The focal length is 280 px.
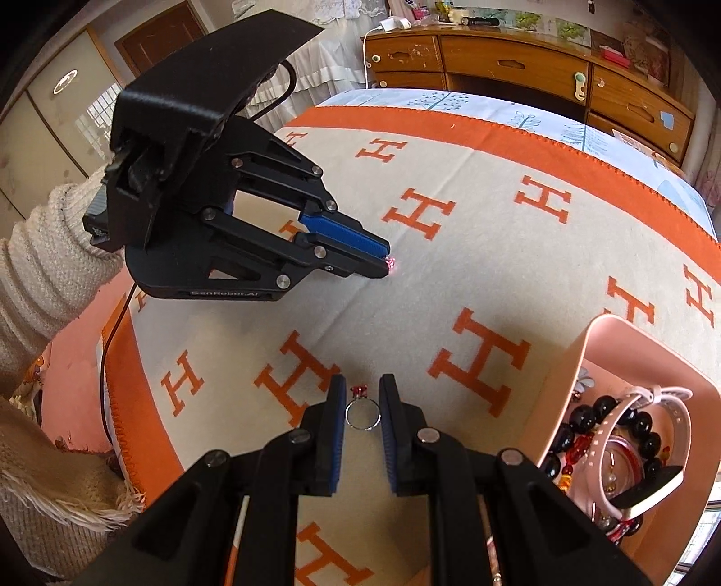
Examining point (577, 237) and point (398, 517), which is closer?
point (398, 517)

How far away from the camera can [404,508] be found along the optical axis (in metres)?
0.109

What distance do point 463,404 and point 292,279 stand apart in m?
0.107

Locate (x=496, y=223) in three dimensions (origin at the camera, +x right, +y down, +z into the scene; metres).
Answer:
(0.096, -0.062, 0.173)

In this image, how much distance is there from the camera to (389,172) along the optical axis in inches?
9.15

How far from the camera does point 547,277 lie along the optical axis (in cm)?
14.3

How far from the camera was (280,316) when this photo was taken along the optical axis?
186mm

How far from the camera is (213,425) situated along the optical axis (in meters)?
0.160

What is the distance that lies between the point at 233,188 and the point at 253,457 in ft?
0.392

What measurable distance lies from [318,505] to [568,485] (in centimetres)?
12.6

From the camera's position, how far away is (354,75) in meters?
0.869

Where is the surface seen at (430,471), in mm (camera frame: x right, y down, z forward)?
(20, 47, 69)

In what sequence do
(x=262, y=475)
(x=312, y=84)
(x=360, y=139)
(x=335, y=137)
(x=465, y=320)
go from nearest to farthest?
1. (x=262, y=475)
2. (x=465, y=320)
3. (x=360, y=139)
4. (x=335, y=137)
5. (x=312, y=84)

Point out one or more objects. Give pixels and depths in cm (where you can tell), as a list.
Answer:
- pink stone [391,265]: 17.8 cm
- white strap [595,464]
- bin [581,356]: 7.8 cm
- beads [586,423]: 9.0 cm
- red ring [363,412]

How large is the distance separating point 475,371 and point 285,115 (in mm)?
1623

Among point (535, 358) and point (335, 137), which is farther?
point (335, 137)

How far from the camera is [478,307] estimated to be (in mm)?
149

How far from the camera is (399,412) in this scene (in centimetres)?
9.2
